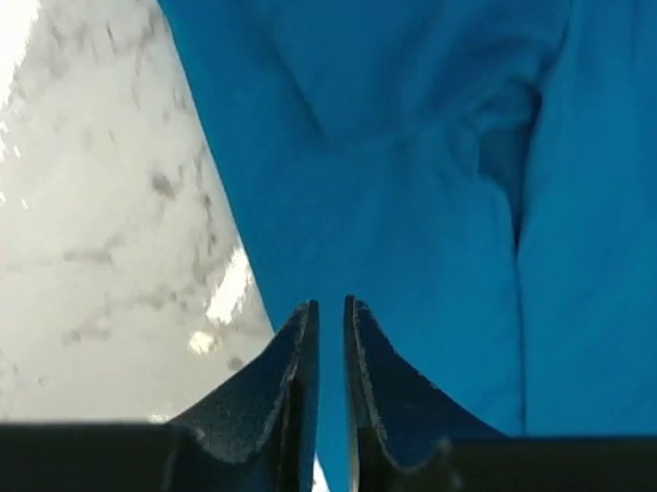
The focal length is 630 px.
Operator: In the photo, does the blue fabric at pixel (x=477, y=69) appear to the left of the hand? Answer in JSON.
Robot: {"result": false}
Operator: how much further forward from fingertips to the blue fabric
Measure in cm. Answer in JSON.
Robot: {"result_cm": 10.3}
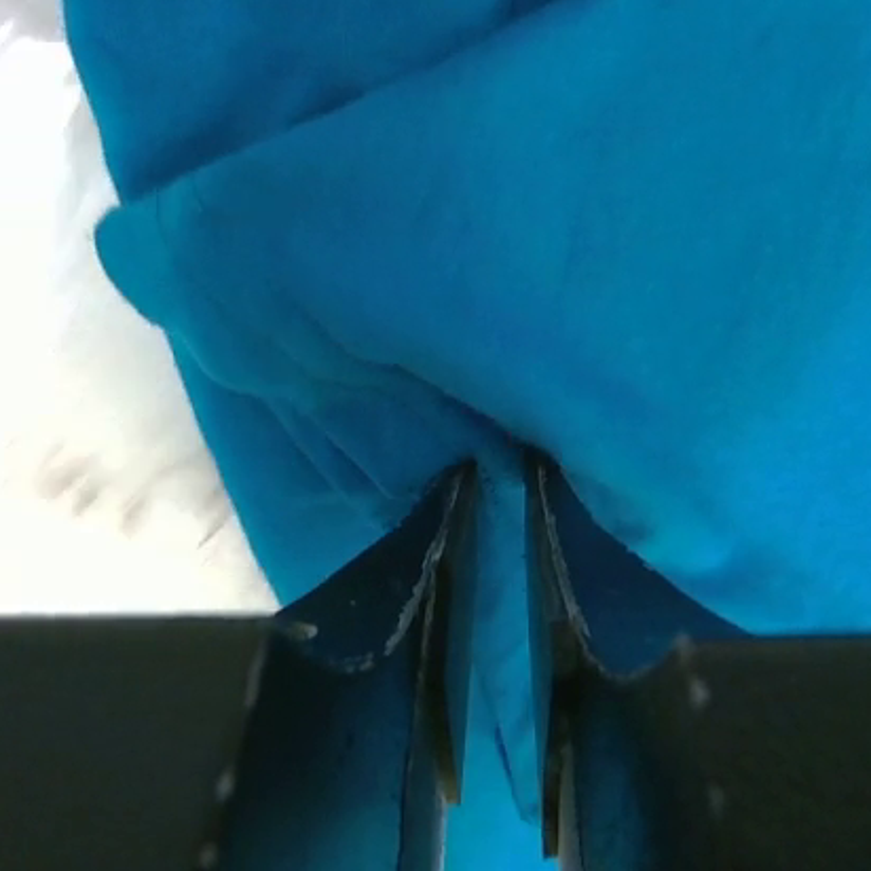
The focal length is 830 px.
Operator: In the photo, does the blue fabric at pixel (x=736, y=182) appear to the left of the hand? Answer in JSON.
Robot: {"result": false}
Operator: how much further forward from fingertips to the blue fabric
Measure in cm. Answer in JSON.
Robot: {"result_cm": 2.7}
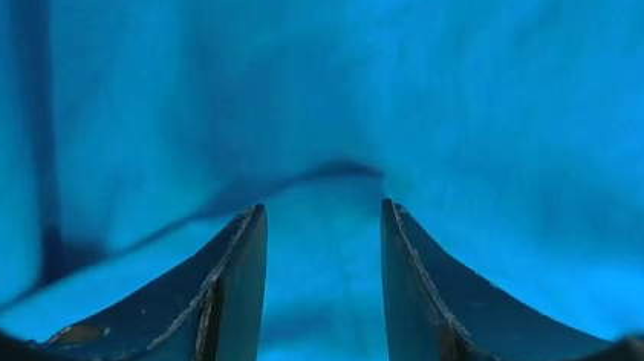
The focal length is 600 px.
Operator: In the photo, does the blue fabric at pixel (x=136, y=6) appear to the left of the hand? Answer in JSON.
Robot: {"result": true}
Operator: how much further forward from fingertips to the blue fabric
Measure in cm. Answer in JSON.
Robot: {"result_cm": 2.8}
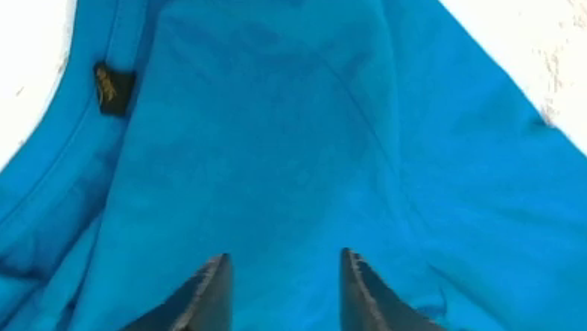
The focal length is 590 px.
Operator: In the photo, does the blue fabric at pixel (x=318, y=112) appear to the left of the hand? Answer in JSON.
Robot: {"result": false}
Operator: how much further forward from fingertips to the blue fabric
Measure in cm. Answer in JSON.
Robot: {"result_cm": 9.7}
